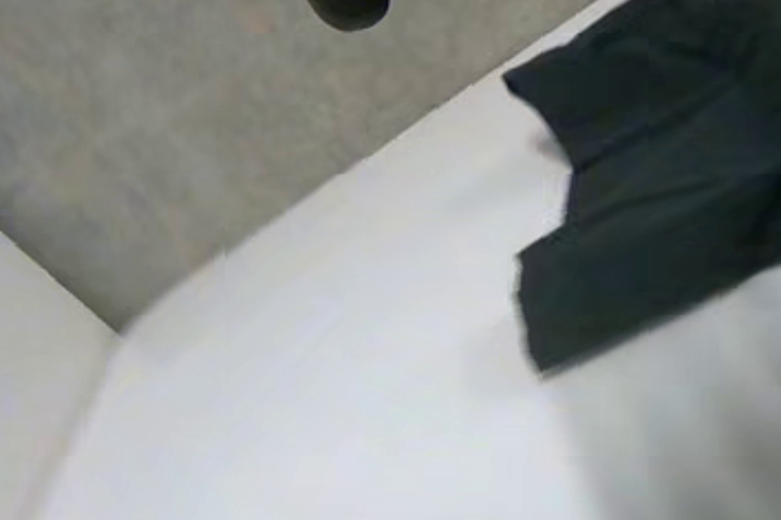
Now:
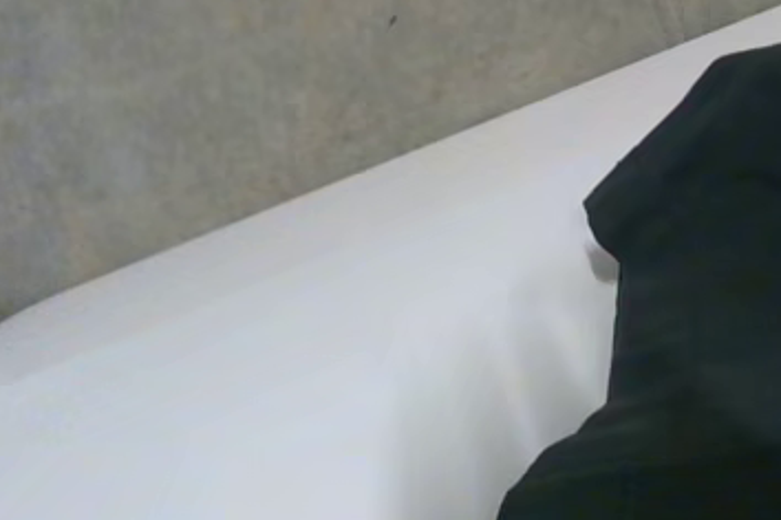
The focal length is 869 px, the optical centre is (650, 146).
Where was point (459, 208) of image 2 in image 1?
[489, 154]
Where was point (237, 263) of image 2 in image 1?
[315, 235]
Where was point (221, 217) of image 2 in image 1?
[292, 195]
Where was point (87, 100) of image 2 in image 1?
[154, 120]
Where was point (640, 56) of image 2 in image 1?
out of view
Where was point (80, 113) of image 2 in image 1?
[152, 132]
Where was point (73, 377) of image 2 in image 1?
[211, 354]
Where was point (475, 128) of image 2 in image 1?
[492, 73]
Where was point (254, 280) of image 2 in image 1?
[333, 248]
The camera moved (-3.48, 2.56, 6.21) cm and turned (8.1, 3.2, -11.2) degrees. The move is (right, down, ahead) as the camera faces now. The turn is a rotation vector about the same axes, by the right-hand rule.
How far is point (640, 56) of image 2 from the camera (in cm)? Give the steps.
Match in image 1: out of view, so can't triangulate
Depth by eye: about 70.9 cm
